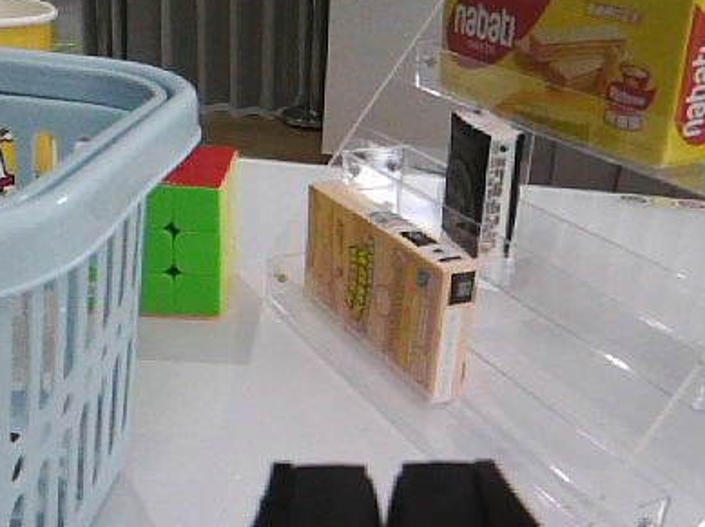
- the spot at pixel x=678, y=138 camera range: 442 millimeters.
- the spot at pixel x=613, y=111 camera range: 466 millimeters.
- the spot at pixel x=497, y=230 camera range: 503 millimeters.
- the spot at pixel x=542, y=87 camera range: 510 millimeters.
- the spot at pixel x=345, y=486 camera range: 106 millimeters.
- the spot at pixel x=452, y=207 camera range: 524 millimeters.
